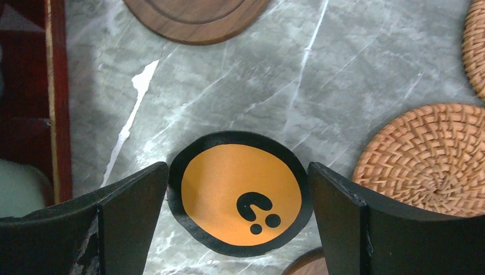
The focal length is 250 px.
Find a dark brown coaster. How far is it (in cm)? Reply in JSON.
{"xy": [199, 22], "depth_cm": 13.4}
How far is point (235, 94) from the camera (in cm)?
14.6
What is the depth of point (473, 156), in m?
0.145
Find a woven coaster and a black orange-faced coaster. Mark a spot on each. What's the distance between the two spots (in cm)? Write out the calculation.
Woven coaster: at (420, 164), depth ≈ 14.7 cm
Black orange-faced coaster: at (239, 200), depth ≈ 15.4 cm
Difference in the image plane ≈ 11.0 cm
Depth difference = 15.4 - 14.7 = 0.7 cm
Straight-line distance = √(difference in the image plane² + depth difference²) = √(11.0² + 0.7²) = 11.0 cm
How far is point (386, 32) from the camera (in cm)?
13.8
